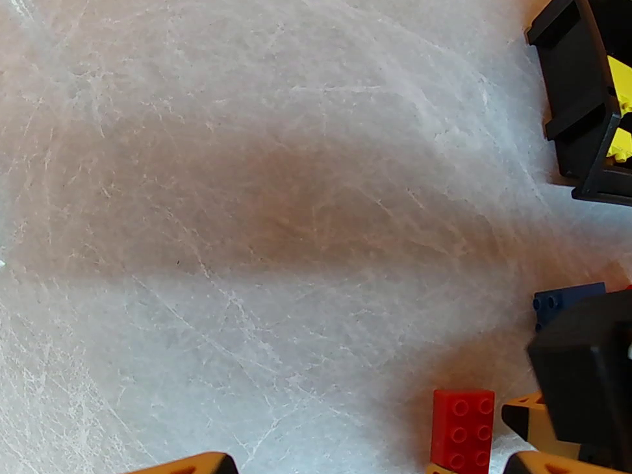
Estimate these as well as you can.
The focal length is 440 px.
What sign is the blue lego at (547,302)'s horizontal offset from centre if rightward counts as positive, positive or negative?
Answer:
positive
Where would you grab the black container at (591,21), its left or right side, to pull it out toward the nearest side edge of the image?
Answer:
right
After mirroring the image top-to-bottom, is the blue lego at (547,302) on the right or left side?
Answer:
right
